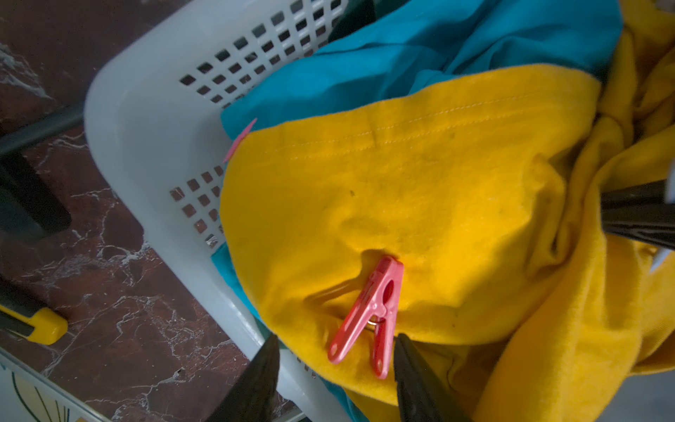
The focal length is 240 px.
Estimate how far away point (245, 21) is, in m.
0.103
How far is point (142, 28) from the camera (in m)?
0.179
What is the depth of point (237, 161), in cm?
12.5
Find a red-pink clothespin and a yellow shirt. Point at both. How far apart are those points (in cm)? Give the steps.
Red-pink clothespin: at (376, 304), depth: about 11.7 cm
Yellow shirt: at (458, 178), depth: about 11.3 cm
Offset in the image plane: about 7.0 cm
Depth offset = 11.7 - 11.3 = 0.4 cm
Distance = sqrt(offset in the image plane^2 + depth offset^2) = sqrt(7.0^2 + 0.4^2) = 7.0 cm
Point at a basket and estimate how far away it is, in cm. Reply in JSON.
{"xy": [160, 94], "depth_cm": 11.2}
